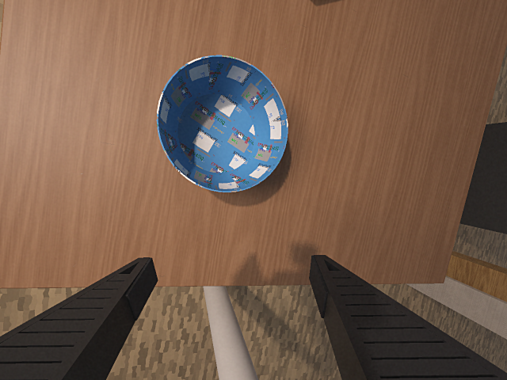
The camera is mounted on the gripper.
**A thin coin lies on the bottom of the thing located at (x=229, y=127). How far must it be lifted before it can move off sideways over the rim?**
Roughly 6 cm.

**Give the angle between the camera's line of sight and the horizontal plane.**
Roughly 70 deg.

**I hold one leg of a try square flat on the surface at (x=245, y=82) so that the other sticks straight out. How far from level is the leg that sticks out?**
Roughly 14 deg.

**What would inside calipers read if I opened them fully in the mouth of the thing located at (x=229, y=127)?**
Roughly 13 cm.

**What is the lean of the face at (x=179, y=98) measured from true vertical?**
Roughly 19 deg.

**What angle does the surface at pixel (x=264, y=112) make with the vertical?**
Roughly 17 deg.

